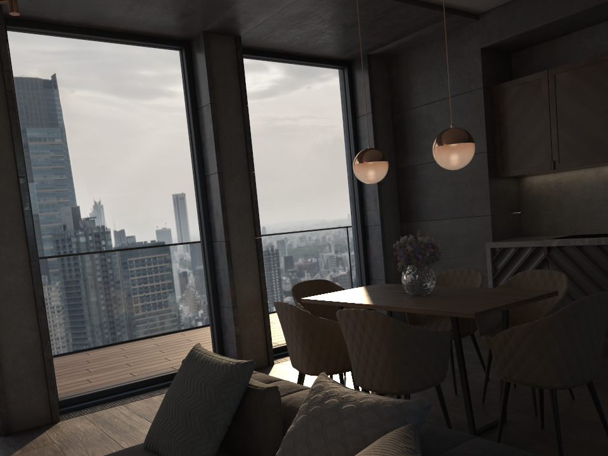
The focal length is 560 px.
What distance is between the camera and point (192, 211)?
16.8 feet

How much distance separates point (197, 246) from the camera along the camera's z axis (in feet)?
16.8

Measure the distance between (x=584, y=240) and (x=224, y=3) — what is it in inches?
134

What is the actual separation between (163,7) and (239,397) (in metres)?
3.36

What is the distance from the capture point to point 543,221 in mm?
5443

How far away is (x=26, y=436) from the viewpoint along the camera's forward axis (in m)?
3.80

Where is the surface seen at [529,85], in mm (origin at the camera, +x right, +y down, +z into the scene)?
(2025, -1272, 5117)

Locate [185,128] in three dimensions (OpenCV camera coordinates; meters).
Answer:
(-1.06, -0.89, 5.13)

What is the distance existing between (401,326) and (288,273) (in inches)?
123

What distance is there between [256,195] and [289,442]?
358cm

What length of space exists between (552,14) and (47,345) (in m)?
4.78

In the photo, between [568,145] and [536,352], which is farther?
[568,145]

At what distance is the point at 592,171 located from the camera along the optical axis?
198 inches

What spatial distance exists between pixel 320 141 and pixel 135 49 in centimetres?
205

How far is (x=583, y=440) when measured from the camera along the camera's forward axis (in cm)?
287

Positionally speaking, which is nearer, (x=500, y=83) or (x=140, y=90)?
(x=140, y=90)

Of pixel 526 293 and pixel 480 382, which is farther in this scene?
pixel 480 382

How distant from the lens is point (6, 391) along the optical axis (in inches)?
153

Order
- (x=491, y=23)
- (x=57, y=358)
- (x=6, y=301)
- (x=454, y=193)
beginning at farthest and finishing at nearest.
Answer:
(x=454, y=193), (x=491, y=23), (x=57, y=358), (x=6, y=301)

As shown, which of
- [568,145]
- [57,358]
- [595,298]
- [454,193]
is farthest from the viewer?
[454,193]

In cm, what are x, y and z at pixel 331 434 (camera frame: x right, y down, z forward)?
(8, 63, 164)

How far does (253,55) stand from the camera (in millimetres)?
5561

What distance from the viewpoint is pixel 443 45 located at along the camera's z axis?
569 centimetres
